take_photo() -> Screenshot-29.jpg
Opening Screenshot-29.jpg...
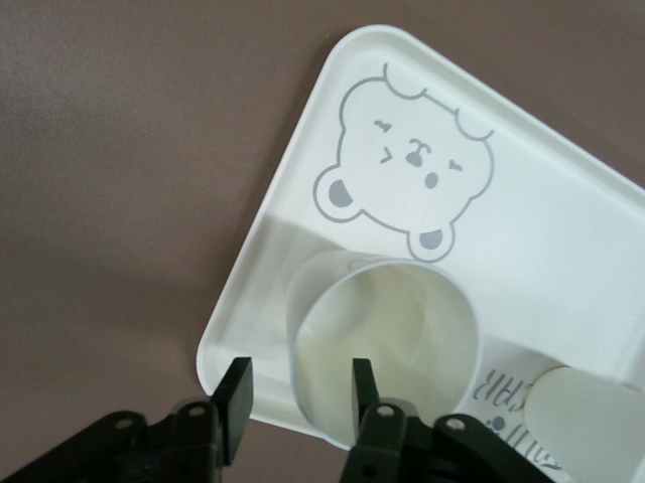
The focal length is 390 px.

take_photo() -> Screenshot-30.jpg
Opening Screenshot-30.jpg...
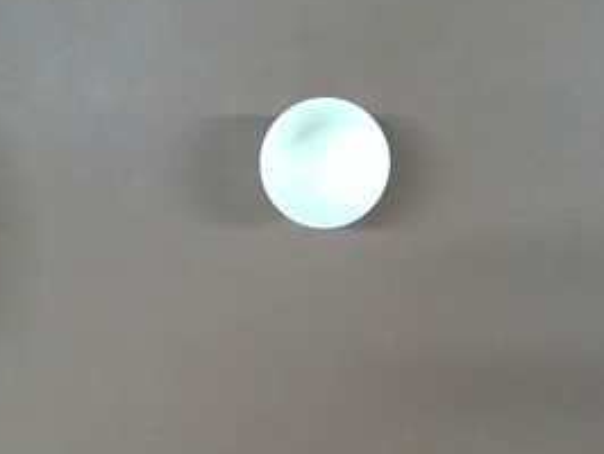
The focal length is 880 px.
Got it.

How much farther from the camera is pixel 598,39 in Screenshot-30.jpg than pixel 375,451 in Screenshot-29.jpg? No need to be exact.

51 cm

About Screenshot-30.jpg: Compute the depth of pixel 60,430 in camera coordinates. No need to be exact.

63 cm

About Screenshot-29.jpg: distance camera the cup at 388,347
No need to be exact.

22 cm

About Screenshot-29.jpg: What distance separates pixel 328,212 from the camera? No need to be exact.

21 cm

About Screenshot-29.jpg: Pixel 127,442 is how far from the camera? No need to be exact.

10 cm

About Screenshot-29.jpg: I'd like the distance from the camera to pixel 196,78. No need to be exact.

19 cm

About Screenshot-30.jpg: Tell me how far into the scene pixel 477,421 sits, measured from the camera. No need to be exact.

63 cm

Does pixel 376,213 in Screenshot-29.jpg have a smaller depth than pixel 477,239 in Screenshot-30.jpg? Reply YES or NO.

YES

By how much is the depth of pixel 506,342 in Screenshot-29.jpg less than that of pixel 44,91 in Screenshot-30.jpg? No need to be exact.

35 cm

